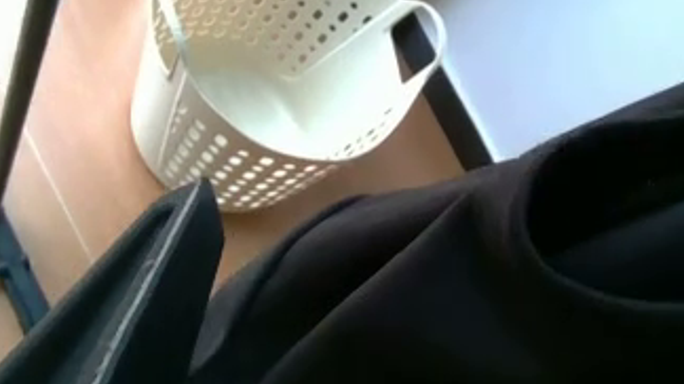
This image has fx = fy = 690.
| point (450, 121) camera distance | 154.1 cm |
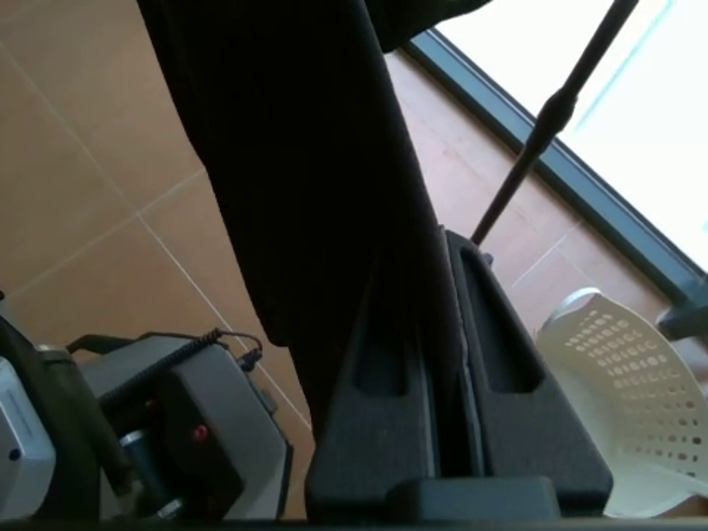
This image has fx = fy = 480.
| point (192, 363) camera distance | 94.7 cm |
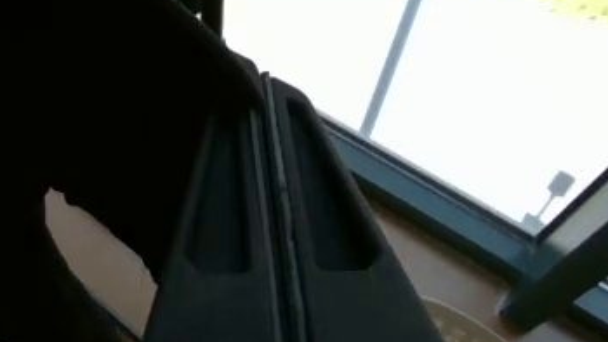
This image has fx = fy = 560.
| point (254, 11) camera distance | 151.7 cm |
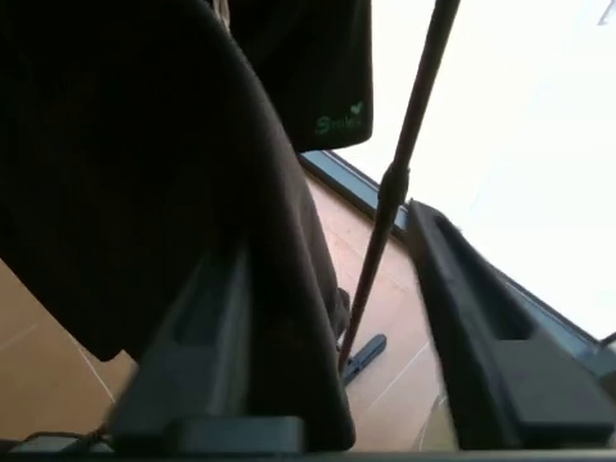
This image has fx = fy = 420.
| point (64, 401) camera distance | 104.7 cm |
